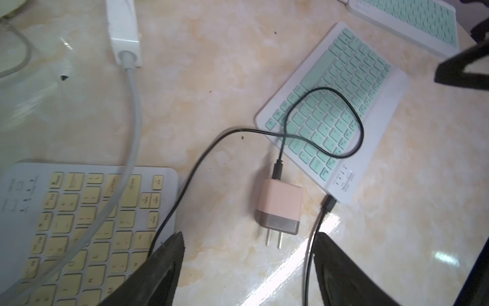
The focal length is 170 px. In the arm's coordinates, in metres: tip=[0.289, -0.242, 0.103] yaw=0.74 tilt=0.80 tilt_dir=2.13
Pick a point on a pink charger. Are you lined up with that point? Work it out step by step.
Pink charger: pixel (279, 205)
Going straight down, the gripper lands at: (230, 225)
Offset right in the picture ≈ 0.046 m
Offset up in the picture ≈ 0.019 m
Picture right, in the arm's axes = (cos(yaw), sin(yaw)) = (cos(0.74), sin(0.74)) = (0.738, 0.674)
Picture up, in the arm's axes = (-sin(yaw), cos(yaw)) = (-0.674, 0.738)
Move = offset right * picture right + offset up * picture up = 0.046 * (0.738, 0.674) + 0.019 * (-0.674, 0.738) = (0.021, 0.045) m
Target = tip + move = (0.289, -0.242) + (0.021, 0.045) = (0.310, -0.197) m
Distance to move = sqrt(0.021^2 + 0.045^2) = 0.050 m
Lined up (within 0.02 m)? 0.050 >= 0.02, so no
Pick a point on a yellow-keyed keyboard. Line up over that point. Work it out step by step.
Yellow-keyed keyboard: pixel (87, 217)
Going straight down, the gripper lands at: (230, 225)
Offset right in the picture ≈ -0.134 m
Offset up in the picture ≈ 0.010 m
Picture right, in the arm's axes = (cos(yaw), sin(yaw)) = (cos(0.74), sin(0.74)) = (0.738, 0.674)
Picture up, in the arm's axes = (-sin(yaw), cos(yaw)) = (-0.674, 0.738)
Move = offset right * picture right + offset up * picture up = -0.134 * (0.738, 0.674) + 0.010 * (-0.674, 0.738) = (-0.106, -0.083) m
Target = tip + move = (0.289, -0.242) + (-0.106, -0.083) = (0.183, -0.325) m
Distance to move = sqrt((-0.106)^2 + (-0.083)^2) = 0.135 m
Lined up to begin with (within 0.02 m)? 0.135 >= 0.02, so no
